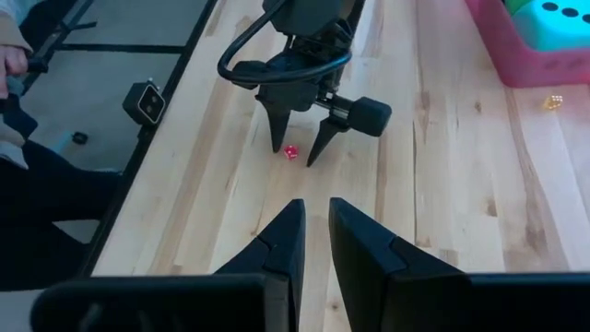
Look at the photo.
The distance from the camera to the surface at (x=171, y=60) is 176.4 centimetres.
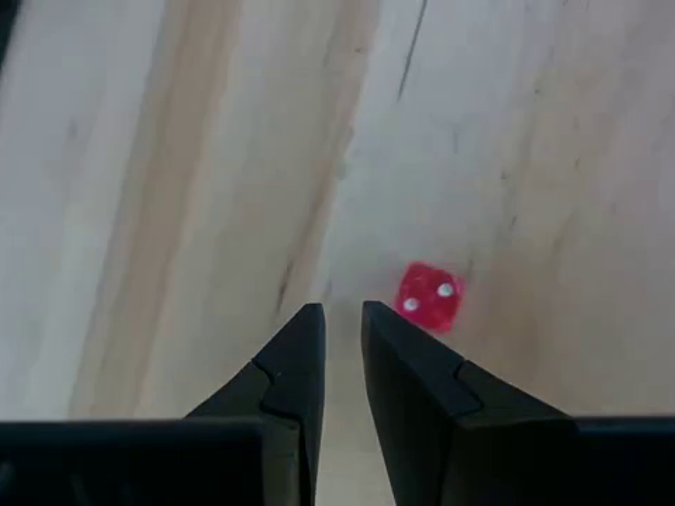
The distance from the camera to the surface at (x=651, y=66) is 11.1 centimetres.
